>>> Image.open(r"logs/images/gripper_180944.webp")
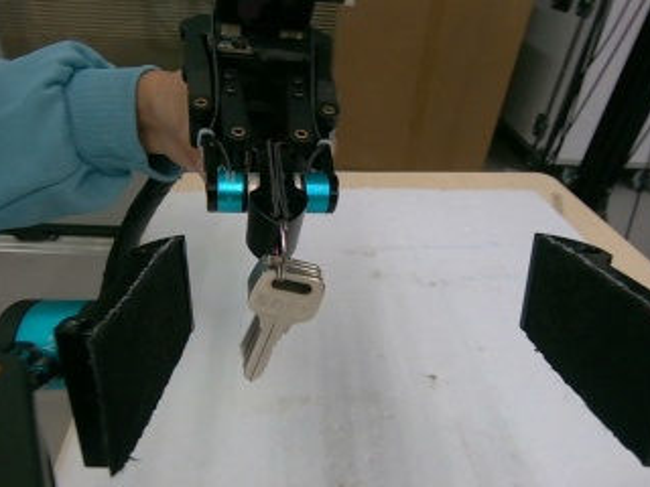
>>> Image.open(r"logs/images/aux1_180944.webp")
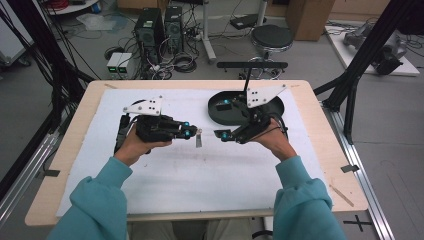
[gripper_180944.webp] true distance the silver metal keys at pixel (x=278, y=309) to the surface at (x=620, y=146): 1.444 meters.
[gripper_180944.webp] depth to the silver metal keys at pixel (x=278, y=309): 0.140 meters.
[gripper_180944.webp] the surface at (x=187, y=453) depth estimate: 0.284 meters.
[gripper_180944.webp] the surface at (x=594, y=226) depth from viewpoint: 0.592 meters.
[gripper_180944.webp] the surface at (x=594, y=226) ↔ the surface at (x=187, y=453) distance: 0.564 meters.
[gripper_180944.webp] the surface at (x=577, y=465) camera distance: 0.297 meters.
